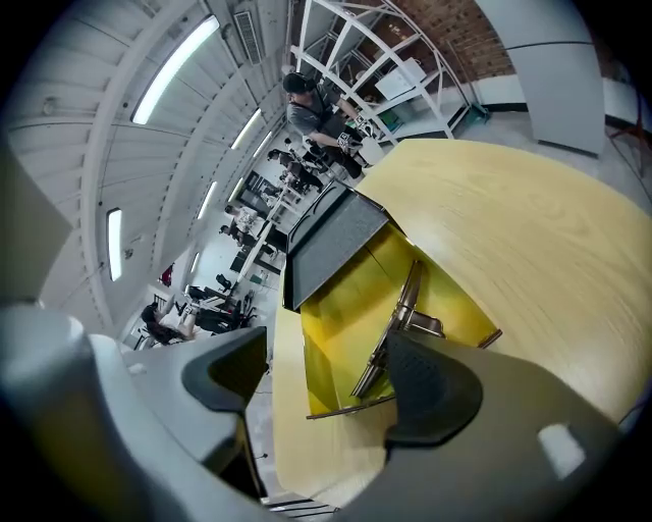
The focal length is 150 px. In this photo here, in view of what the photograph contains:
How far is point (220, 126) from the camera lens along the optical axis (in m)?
5.190

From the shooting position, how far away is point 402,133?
134.04 inches

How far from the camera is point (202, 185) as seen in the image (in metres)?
7.083

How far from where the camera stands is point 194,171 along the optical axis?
561.4 cm

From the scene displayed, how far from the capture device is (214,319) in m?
5.040
